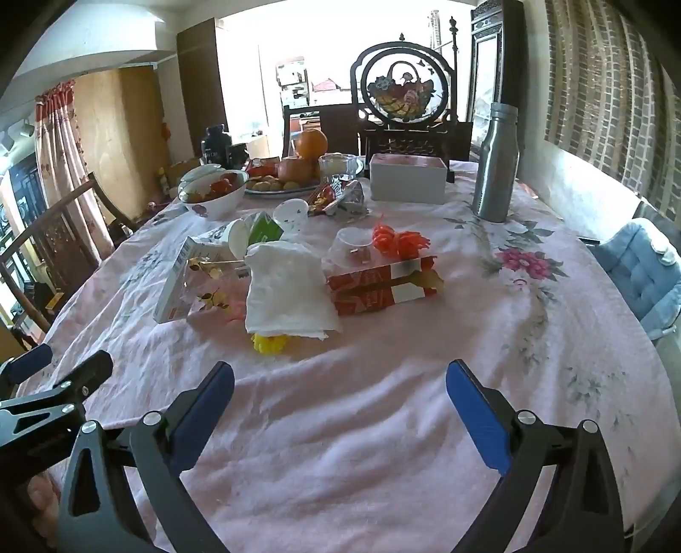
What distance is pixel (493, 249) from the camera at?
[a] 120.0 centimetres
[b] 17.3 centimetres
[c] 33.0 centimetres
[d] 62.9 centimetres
[c]
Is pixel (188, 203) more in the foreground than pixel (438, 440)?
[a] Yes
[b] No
[b]
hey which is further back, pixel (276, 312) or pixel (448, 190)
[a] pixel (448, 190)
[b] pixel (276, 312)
[a]
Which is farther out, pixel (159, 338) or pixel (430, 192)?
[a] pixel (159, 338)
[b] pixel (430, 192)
[b]
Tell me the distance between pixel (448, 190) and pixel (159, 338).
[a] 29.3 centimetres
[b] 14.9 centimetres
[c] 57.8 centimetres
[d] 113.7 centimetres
[c]
